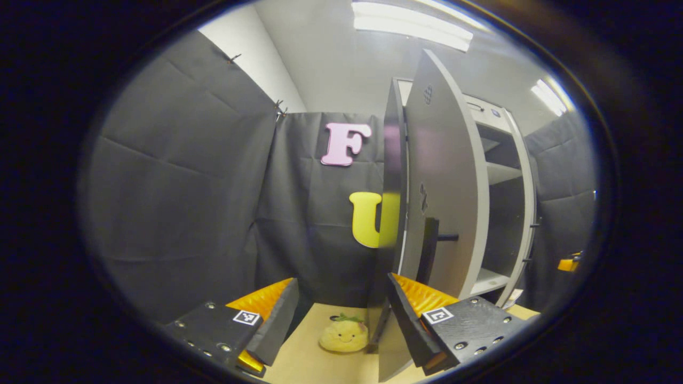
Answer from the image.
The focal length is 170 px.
Straight-line distance, the surface at x=344, y=156 to the surface at x=241, y=186?
a) 436 mm
b) 630 mm
c) 302 mm
b
For this image, is the surface at x=241, y=186 less than 460 mm away from the camera?
a) Yes
b) No
b
Tell me which of the surface at x=277, y=112 and the surface at x=354, y=208 sits nearer to the lens.
a) the surface at x=277, y=112
b) the surface at x=354, y=208
b
Please tell me the depth of the surface at x=251, y=90 as seen from the camera.
a) 1085 mm
b) 741 mm
b
i need the depth for the surface at x=325, y=289
a) 860 mm
b) 469 mm
c) 140 mm
d) 256 mm
a
what is distance of the surface at x=312, y=195 to the camera
a) 1720 mm
b) 966 mm
c) 3063 mm
d) 542 mm
b
Compute the depth of the surface at x=344, y=156 in camera coordinates.
a) 1018 mm
b) 1726 mm
c) 600 mm
a
